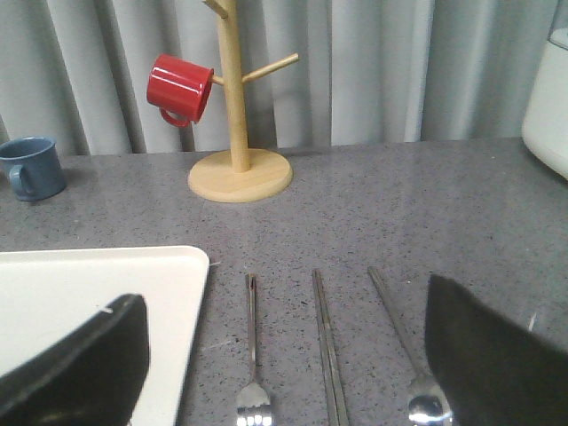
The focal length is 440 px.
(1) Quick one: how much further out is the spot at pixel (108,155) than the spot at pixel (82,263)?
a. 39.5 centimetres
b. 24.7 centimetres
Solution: b.
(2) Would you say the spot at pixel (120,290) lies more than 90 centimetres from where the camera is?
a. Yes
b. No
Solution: b.
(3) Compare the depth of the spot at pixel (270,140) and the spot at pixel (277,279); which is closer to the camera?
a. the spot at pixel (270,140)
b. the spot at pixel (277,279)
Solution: b.
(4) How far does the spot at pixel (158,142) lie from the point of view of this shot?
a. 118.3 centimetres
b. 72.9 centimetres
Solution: b.
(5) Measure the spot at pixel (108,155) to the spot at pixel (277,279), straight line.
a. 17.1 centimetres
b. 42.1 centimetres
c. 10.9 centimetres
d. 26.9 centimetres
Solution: b.
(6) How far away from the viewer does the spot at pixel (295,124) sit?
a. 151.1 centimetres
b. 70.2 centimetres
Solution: b.
